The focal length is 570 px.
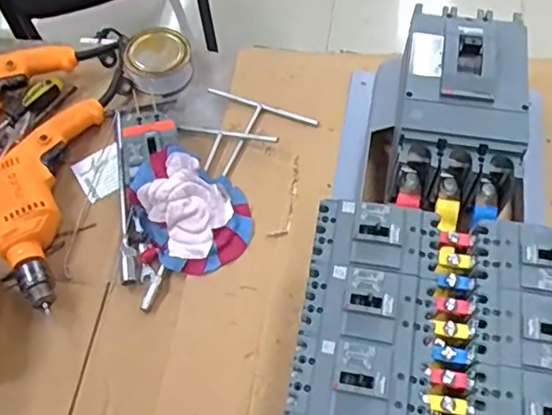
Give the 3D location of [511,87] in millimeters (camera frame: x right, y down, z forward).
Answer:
(275, -140, 675)

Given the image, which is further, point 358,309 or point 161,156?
point 161,156

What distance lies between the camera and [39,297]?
2.353ft

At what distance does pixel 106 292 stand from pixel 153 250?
0.081 metres

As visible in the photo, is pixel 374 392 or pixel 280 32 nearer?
pixel 374 392

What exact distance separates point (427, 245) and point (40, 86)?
2.158 ft

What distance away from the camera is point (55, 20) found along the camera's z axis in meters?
1.931

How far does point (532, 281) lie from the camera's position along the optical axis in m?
0.556

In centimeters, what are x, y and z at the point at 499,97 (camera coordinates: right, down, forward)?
(25.8, -12.7, 66.8)

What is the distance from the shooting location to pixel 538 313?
540mm

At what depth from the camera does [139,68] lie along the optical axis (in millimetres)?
879

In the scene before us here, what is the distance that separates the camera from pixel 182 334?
717mm

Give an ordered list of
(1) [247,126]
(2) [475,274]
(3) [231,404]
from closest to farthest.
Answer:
1. (2) [475,274]
2. (3) [231,404]
3. (1) [247,126]

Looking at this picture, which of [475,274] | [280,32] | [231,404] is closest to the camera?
[475,274]

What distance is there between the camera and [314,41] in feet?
5.905

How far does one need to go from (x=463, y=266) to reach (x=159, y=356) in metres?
0.375

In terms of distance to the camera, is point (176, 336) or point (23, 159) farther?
point (23, 159)

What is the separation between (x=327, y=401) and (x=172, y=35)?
0.624 metres

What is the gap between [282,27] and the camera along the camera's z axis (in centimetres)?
182.5

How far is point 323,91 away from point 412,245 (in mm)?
382

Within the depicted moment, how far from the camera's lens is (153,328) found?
0.726m

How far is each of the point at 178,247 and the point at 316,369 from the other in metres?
0.295

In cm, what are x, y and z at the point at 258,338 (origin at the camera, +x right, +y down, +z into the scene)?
(-2.2, 16.4, 71.3)
